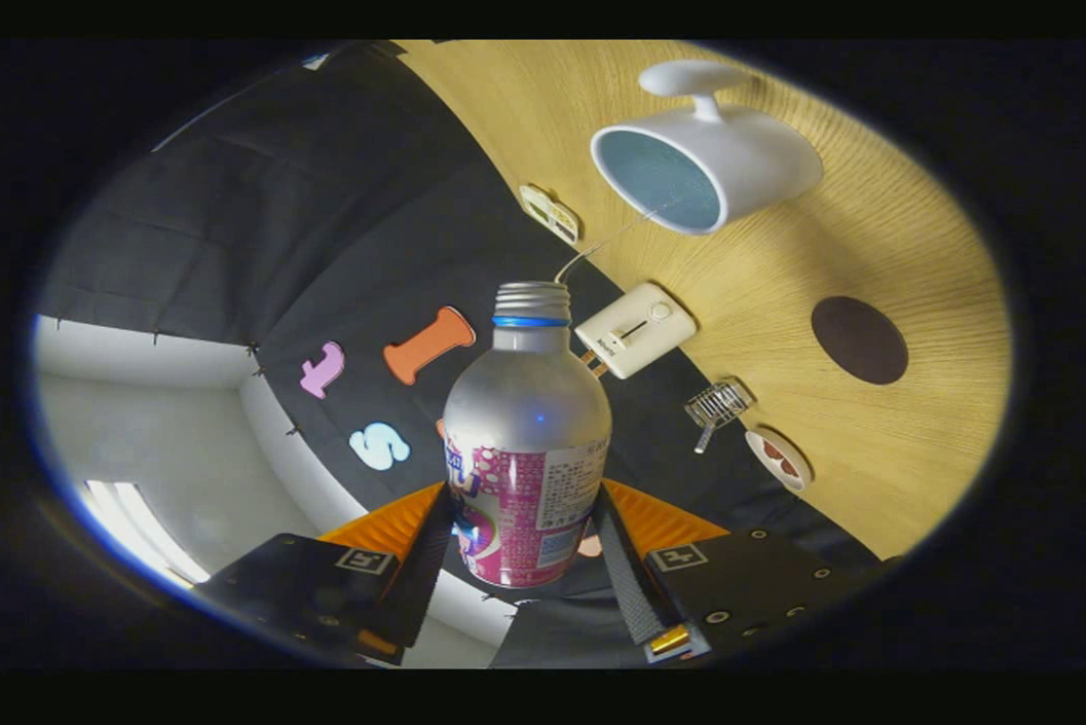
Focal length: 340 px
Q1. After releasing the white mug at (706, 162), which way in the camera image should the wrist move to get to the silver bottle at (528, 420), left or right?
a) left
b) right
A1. a)

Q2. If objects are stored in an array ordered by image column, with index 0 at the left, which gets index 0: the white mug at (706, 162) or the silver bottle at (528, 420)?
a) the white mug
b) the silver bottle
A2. b)

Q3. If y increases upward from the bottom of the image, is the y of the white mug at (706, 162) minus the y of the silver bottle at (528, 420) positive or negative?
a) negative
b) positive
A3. b)

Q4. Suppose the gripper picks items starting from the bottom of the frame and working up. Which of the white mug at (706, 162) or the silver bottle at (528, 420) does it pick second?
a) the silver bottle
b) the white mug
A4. b)

